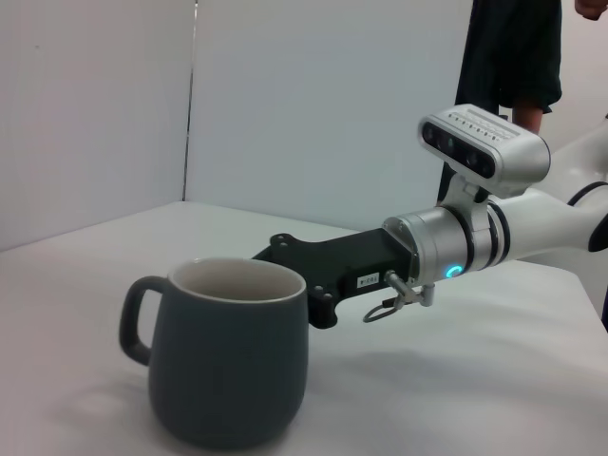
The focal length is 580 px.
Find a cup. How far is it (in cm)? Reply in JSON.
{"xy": [226, 358], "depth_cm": 31.6}
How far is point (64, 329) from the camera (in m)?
0.456
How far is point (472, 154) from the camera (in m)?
0.395
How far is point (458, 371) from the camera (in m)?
0.456
